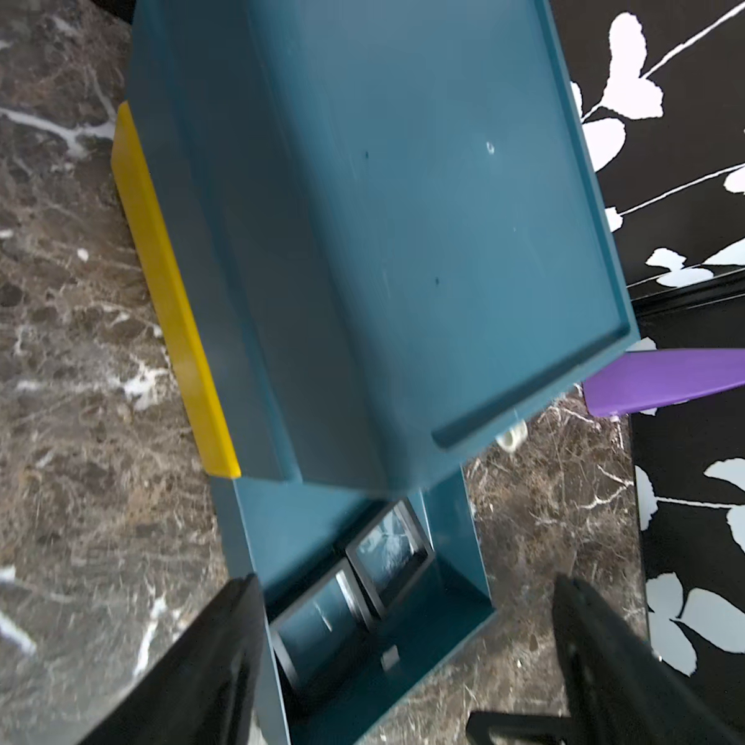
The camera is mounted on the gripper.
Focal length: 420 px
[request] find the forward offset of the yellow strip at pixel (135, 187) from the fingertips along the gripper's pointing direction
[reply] around 7.7 inches
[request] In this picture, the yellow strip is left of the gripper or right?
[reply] left
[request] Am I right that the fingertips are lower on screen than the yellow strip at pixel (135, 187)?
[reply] yes
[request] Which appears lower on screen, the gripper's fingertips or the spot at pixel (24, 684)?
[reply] the spot at pixel (24, 684)
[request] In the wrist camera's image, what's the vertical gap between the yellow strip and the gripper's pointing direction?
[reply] up: 2.5 inches
